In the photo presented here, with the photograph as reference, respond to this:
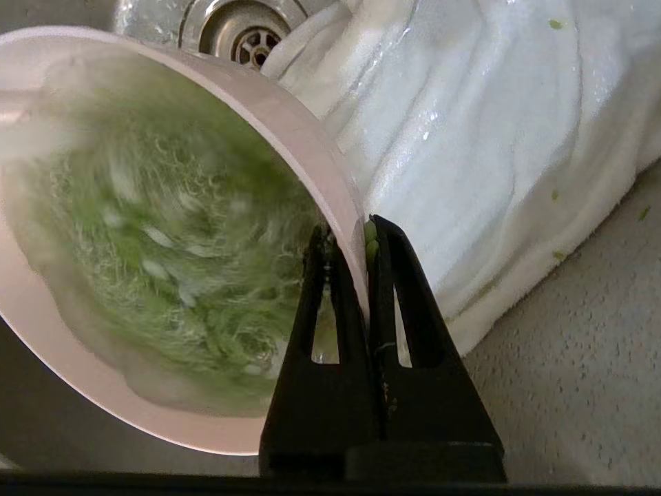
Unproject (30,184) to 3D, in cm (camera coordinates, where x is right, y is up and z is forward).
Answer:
(-11.1, 2.4, 15.9)

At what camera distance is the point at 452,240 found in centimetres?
29.7

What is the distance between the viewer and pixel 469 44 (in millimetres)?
288

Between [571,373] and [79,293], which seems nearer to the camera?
[79,293]

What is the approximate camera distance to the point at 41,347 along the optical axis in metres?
0.170

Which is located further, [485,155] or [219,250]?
[485,155]

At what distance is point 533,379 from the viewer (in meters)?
0.269

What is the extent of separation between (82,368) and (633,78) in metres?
0.337

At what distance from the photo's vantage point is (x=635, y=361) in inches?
8.27

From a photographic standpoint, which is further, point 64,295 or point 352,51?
point 352,51

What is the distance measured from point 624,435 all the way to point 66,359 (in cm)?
24.0

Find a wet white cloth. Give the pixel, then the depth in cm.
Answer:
[494,138], 28.1 cm

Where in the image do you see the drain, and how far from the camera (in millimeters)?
(245, 31), 358 millimeters

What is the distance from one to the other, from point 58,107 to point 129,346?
3.74 inches

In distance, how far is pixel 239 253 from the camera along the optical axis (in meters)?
0.158

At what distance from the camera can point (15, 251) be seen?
16.7 cm

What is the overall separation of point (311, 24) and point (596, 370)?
0.297 meters

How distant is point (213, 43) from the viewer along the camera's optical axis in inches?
14.31

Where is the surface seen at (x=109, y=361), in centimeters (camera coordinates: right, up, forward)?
(-9.1, -4.7, 17.9)
